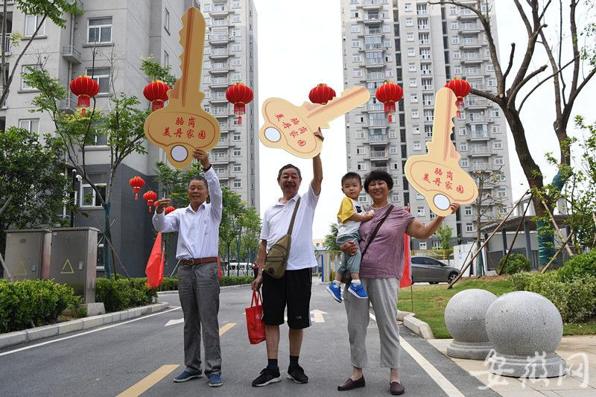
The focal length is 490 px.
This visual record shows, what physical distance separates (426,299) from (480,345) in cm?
847

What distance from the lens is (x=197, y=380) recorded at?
466 centimetres

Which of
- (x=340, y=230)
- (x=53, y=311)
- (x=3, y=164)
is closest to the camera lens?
(x=340, y=230)

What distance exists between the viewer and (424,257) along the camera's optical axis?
27125 millimetres

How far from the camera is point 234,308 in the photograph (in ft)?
43.0

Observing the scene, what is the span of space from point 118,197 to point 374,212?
2411 cm

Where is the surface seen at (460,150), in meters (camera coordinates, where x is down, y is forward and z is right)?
(-6.90, 70.94, 23.57)

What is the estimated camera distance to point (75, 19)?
91.7 ft

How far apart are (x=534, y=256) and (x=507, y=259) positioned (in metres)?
10.0

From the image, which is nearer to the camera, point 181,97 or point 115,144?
point 181,97

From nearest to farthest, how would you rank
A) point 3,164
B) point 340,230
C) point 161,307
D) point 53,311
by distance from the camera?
point 340,230, point 53,311, point 161,307, point 3,164

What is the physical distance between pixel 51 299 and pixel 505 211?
5935 centimetres

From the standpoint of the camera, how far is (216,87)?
78.7 meters

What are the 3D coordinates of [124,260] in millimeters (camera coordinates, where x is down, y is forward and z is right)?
(3356, 26594, -9402)

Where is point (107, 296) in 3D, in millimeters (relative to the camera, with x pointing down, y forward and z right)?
(2402, 11969, -4650)

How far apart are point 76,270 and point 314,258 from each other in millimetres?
8390

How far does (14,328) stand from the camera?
8234 millimetres

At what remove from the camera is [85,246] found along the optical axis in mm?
11344

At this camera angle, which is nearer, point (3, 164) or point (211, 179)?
point (211, 179)

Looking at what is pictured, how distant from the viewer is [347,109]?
482 cm

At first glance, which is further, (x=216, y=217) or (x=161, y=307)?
(x=161, y=307)

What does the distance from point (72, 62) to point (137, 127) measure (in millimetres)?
14804

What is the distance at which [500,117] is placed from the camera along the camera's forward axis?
70.6 meters
